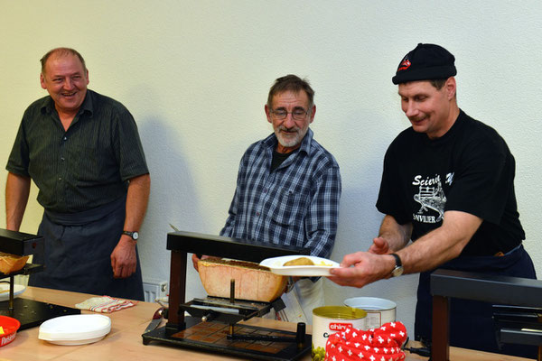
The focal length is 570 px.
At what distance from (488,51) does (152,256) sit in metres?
2.39

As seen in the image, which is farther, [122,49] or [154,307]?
[122,49]

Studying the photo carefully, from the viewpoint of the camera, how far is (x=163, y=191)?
12.3ft

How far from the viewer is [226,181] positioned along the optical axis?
11.6 feet

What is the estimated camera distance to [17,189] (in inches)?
139

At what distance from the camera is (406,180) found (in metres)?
2.38

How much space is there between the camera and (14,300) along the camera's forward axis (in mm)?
2326

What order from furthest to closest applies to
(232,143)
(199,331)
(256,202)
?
(232,143) > (256,202) > (199,331)

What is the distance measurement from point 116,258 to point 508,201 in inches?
80.3

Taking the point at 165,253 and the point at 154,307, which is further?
the point at 165,253

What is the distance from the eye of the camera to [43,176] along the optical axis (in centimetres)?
331

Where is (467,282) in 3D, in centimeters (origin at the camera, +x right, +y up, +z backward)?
(50, -26, -147)

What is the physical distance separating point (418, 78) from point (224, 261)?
0.99 meters

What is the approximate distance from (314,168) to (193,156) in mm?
1098

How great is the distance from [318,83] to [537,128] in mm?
1156

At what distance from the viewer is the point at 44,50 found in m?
3.98

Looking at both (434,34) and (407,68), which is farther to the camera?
(434,34)

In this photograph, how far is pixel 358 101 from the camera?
10.3 ft

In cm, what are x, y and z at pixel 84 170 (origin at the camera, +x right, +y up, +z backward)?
(-105, 6, -321)

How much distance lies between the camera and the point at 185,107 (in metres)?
3.61

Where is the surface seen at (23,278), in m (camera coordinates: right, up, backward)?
(-1.70, -0.68, -3.95)

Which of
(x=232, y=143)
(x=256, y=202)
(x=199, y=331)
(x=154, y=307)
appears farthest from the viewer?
(x=232, y=143)

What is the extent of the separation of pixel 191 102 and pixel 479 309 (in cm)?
215
